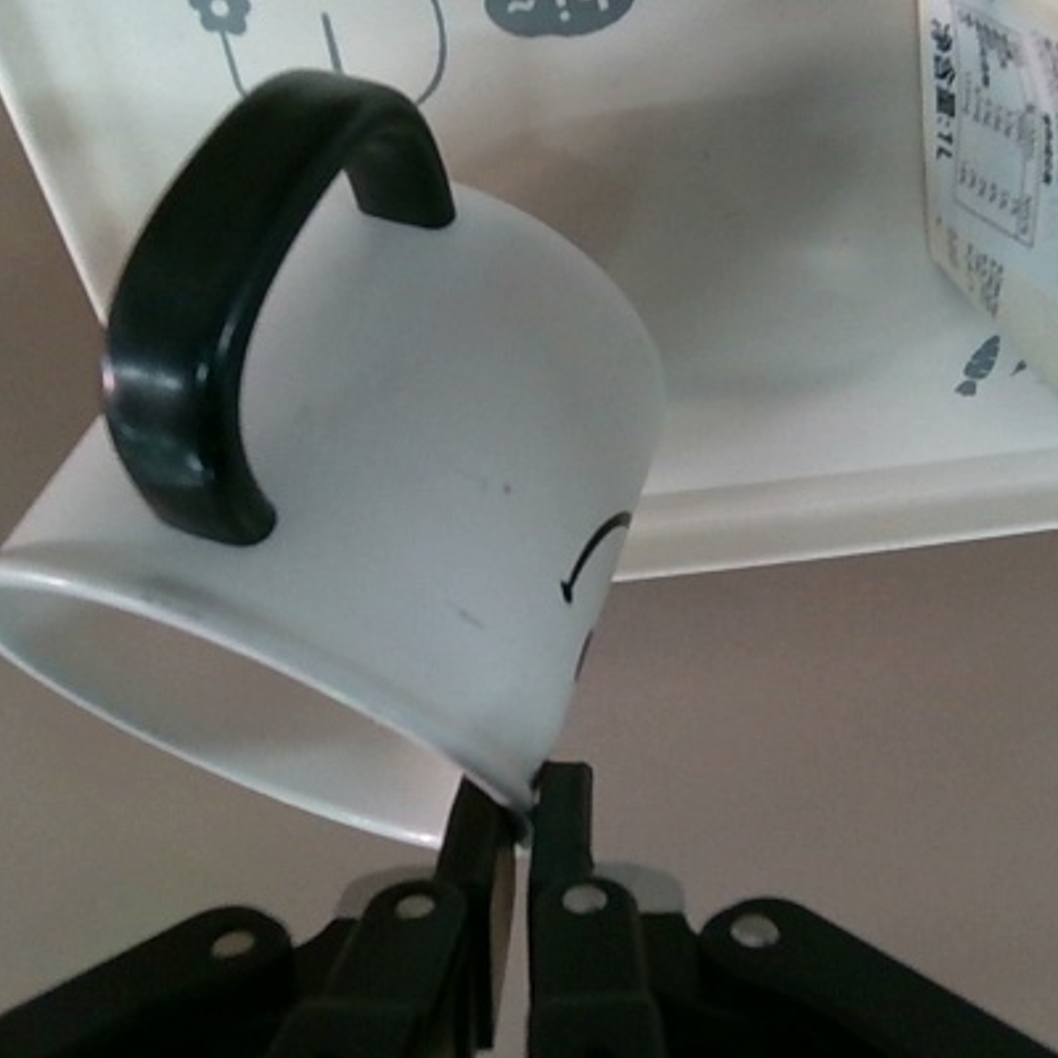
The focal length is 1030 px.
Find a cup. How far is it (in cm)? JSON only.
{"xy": [316, 562], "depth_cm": 12.5}
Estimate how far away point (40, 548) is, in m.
0.124
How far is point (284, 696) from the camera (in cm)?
19.6
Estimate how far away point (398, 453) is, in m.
0.137
